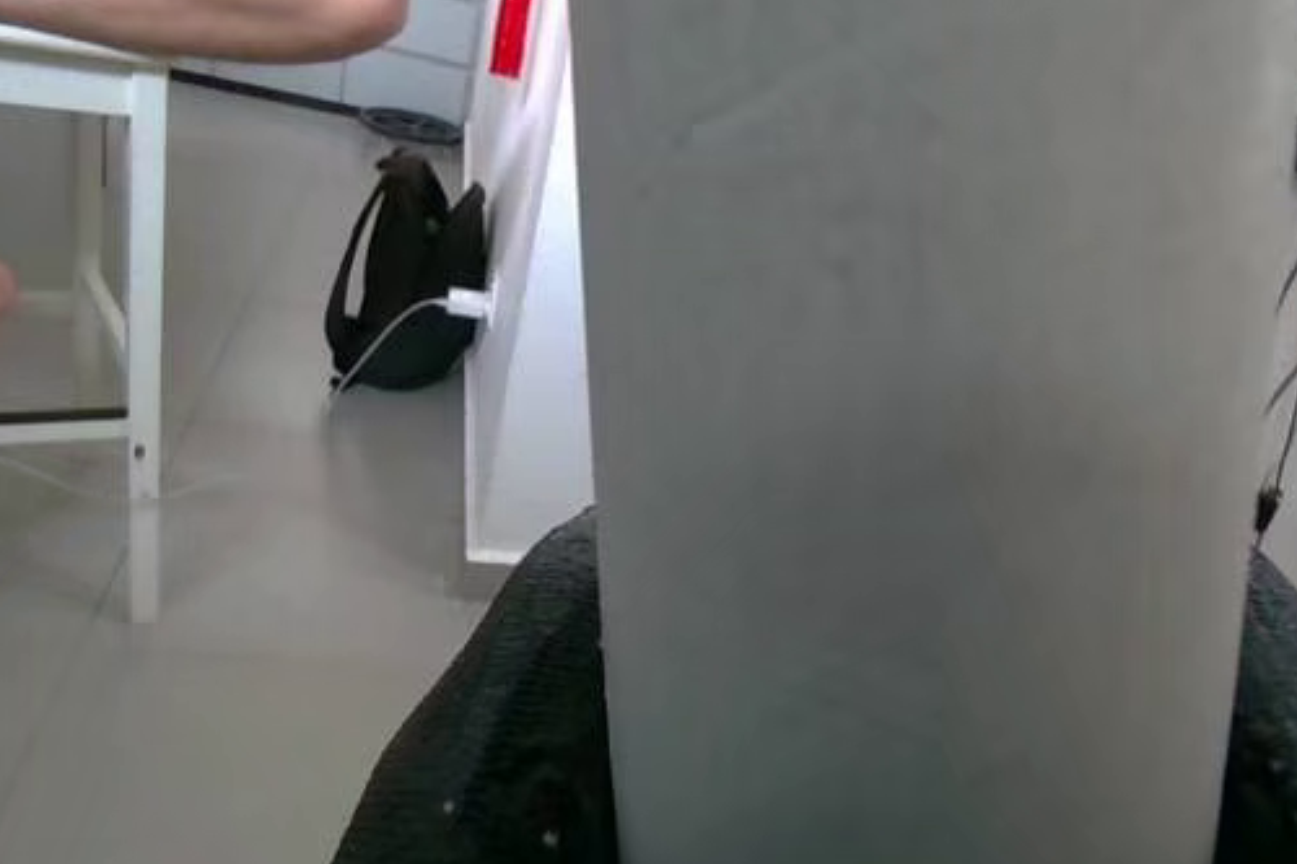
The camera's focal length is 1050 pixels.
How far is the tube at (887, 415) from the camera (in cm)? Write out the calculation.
Actual size ≈ 3.6 cm
Endpoints: (592, 415), (1256, 415)
Size in pixels = 1256 − 592 = 664 px
Distance = focal length × actual size ÷ size in pixels = 1050 × 3.6 ÷ 664 = 5.7 cm
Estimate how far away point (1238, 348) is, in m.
0.054
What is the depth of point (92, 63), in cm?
92.8
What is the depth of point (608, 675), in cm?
6.0
